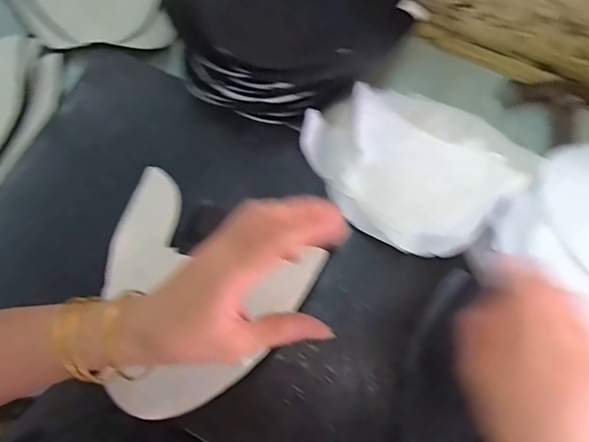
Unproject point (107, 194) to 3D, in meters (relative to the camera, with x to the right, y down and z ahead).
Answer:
(-0.228, -0.032, 0.494)

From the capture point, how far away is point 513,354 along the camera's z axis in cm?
22.8

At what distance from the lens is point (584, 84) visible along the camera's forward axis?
0.467 meters

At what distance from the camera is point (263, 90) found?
386 mm

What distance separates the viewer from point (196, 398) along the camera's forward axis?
0.351 meters

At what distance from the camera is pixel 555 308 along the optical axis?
0.222m

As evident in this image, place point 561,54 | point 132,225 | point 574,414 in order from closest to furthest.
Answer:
point 574,414
point 132,225
point 561,54

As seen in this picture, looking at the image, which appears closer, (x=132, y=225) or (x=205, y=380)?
(x=205, y=380)

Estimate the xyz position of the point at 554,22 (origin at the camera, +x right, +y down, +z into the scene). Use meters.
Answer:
(0.272, -0.207, 0.425)

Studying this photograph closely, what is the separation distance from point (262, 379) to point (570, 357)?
9.33 inches

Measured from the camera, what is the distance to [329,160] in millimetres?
404

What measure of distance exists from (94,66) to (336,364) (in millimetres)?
410

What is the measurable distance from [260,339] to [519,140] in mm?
414

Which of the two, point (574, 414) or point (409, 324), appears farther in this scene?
point (409, 324)

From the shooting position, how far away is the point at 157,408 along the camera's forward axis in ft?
1.130

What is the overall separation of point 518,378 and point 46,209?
1.618 feet

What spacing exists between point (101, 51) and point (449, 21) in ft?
1.316

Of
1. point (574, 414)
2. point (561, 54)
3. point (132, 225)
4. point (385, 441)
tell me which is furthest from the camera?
point (561, 54)

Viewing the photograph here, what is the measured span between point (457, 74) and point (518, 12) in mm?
83

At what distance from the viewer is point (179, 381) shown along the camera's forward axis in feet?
1.133

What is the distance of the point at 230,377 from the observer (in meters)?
0.356

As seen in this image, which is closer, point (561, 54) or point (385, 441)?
point (385, 441)

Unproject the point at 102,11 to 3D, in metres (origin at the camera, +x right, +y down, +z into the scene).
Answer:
(-0.269, -0.294, 0.569)
